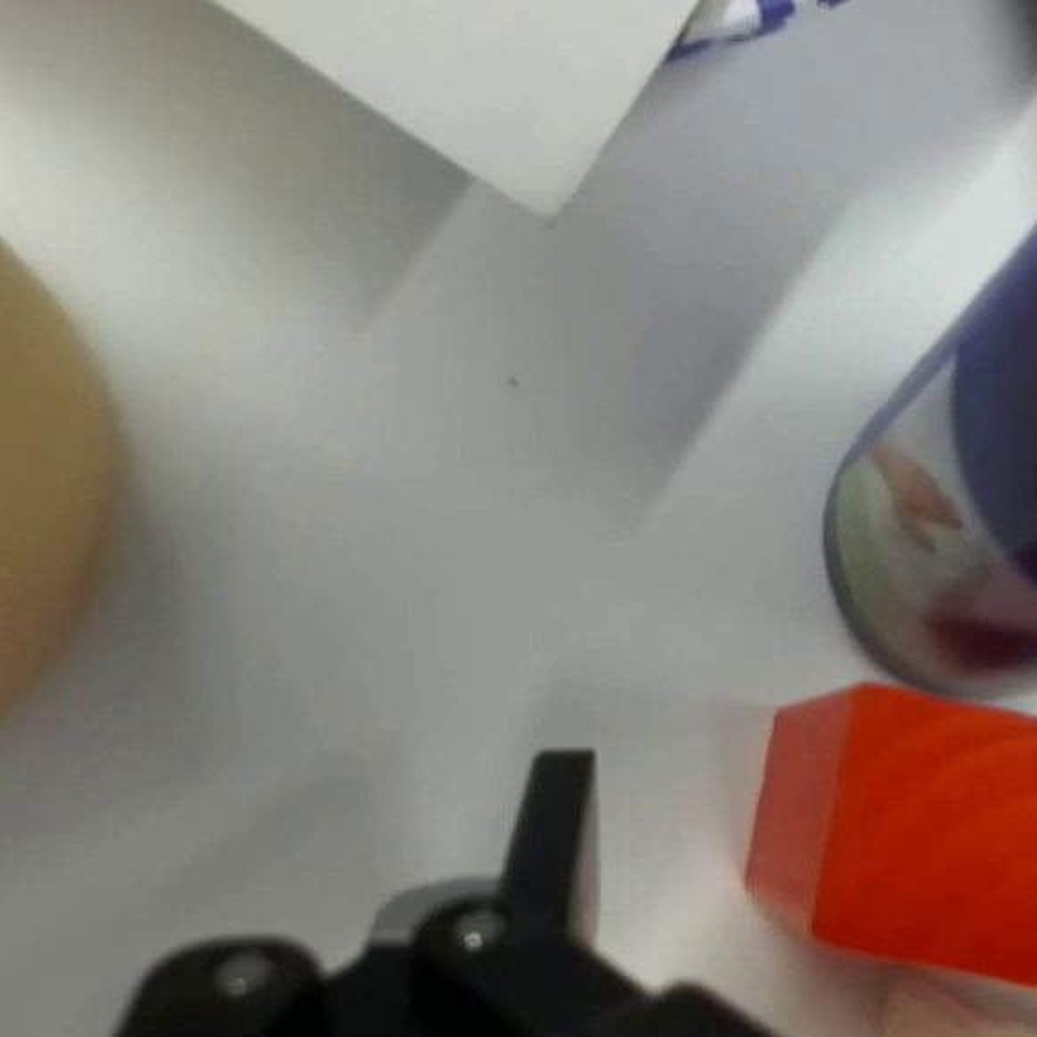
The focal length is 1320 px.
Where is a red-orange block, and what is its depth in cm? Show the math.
Location: (930, 792)
Opposite edges: (900, 961), (948, 700)
Size in pixels = √((948 - 900)² + (961 - 700)²) = 265 px
Physical size ≈ 2.9 cm
Depth = focal length × physical size / size in pixels = 1320 × 2.9 / 265 = 14.4 cm
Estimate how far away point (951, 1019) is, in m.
0.172
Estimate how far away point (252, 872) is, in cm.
19.5
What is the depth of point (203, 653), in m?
0.197
